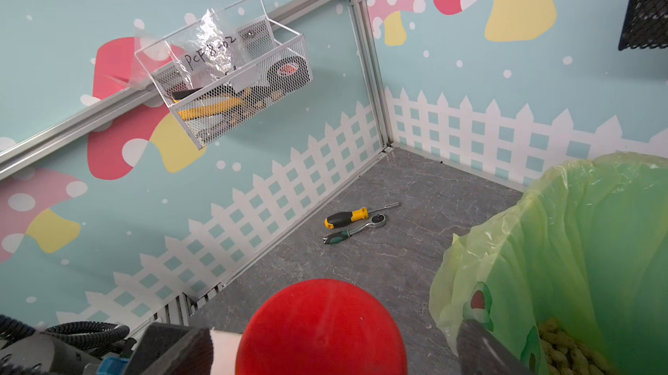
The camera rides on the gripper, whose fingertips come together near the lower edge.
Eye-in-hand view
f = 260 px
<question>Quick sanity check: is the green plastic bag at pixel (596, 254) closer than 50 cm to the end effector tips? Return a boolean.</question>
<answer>True</answer>
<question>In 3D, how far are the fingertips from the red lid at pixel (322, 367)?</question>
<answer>The red lid at pixel (322, 367) sits 0.6 cm from the gripper's fingertips.</answer>
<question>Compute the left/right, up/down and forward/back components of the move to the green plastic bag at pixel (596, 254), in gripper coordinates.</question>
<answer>In the gripper's own frame, the offset from the fingertips to the green plastic bag at pixel (596, 254) is 25.9 cm to the right, 7.3 cm down and 14.8 cm forward.</answer>
